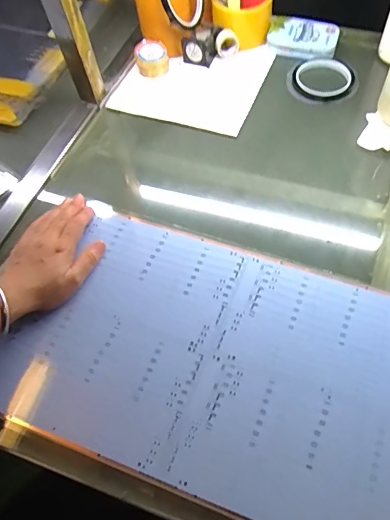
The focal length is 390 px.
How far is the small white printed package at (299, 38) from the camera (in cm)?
60.6
